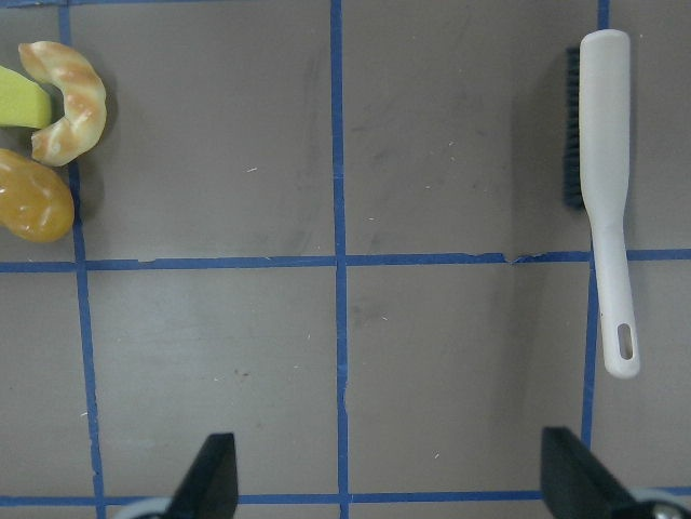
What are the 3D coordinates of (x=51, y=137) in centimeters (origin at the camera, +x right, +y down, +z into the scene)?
(-25.3, -10.6, 42.8)

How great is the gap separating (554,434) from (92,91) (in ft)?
1.434

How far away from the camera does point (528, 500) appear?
19.51 inches

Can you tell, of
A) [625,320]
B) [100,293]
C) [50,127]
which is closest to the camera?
[625,320]

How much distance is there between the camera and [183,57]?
0.442 metres

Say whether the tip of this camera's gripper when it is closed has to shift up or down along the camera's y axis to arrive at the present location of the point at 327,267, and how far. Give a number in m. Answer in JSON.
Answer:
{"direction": "up", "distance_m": 0.052}

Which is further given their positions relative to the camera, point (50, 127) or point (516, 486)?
point (516, 486)

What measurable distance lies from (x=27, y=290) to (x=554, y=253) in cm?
49.4

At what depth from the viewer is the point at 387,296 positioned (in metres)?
0.469

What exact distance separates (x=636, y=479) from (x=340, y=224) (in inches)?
15.14

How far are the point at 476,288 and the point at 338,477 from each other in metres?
0.229

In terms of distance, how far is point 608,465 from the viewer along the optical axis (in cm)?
49.0

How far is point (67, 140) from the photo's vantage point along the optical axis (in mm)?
428

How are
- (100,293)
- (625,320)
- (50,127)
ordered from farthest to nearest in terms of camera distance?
(100,293)
(50,127)
(625,320)

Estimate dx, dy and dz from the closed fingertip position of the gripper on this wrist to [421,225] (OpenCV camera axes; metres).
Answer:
(0.056, -0.091, 0.300)

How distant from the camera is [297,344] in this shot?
475 millimetres

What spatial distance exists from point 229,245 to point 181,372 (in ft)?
0.430

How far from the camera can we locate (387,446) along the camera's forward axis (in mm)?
488

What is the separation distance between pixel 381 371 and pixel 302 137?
229 mm

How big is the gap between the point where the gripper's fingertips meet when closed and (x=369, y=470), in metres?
0.363

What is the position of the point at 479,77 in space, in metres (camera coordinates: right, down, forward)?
(0.117, -0.162, 0.442)

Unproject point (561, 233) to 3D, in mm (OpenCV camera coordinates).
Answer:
(198, -26, 461)

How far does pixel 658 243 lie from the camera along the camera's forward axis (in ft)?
1.512

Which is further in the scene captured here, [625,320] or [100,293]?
[100,293]

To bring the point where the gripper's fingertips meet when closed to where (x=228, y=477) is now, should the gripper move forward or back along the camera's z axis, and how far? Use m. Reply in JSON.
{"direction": "back", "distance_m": 0.023}

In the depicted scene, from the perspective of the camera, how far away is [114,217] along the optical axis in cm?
46.2

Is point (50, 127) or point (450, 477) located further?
point (450, 477)
